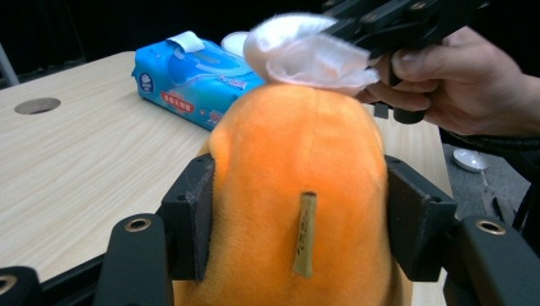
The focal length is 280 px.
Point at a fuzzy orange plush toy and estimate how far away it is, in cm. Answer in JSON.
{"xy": [301, 247], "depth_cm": 8.0}
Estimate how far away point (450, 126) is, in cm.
22.3
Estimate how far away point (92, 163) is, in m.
0.284
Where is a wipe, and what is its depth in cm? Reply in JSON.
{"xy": [294, 55], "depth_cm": 12.2}
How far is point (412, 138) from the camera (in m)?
0.377
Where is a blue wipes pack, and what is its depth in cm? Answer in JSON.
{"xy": [194, 77], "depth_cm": 32.8}
